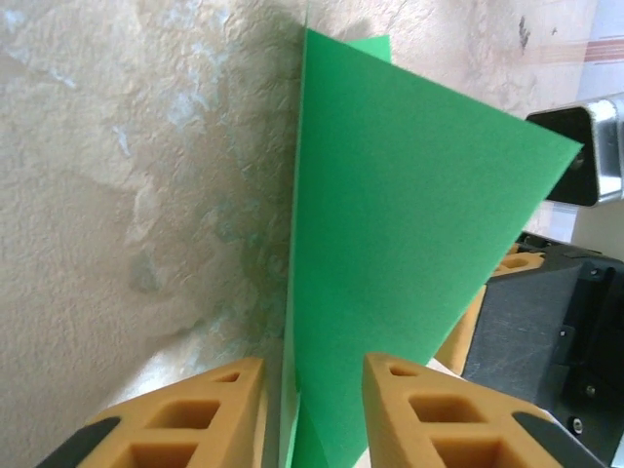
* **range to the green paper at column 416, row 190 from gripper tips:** 2 inches
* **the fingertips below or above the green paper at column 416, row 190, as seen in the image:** below
